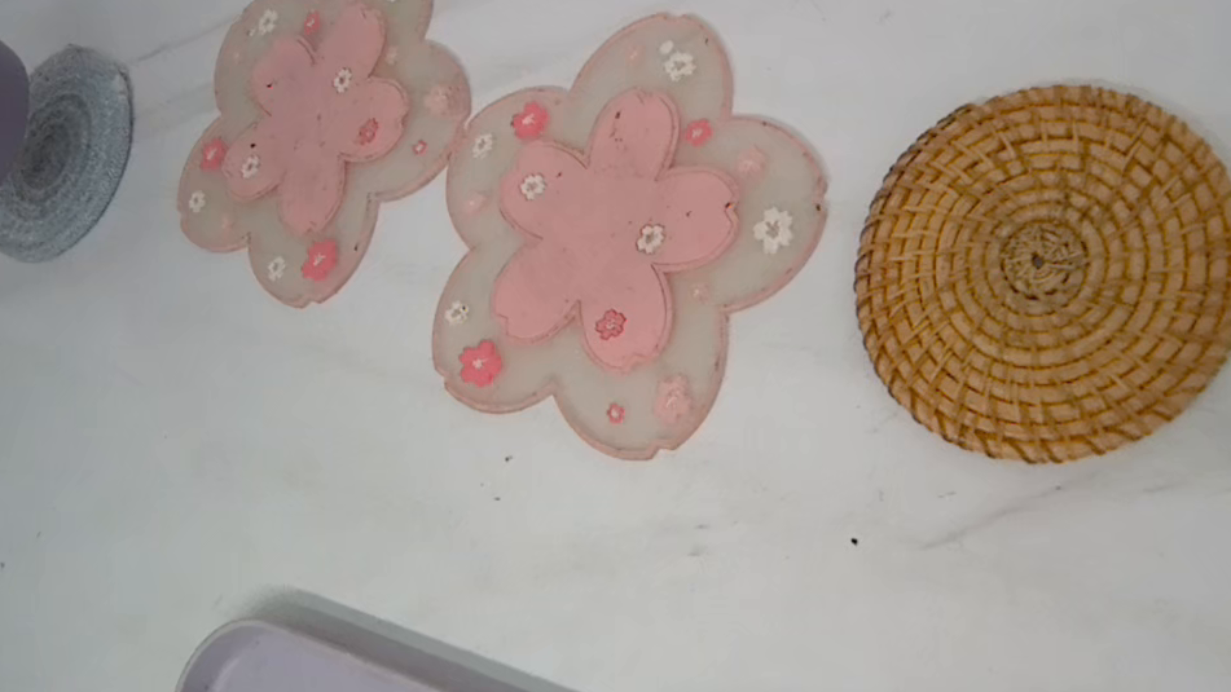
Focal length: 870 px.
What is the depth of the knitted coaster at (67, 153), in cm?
41.5
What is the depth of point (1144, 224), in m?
0.243
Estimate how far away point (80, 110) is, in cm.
44.1
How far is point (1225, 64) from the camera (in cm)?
24.9
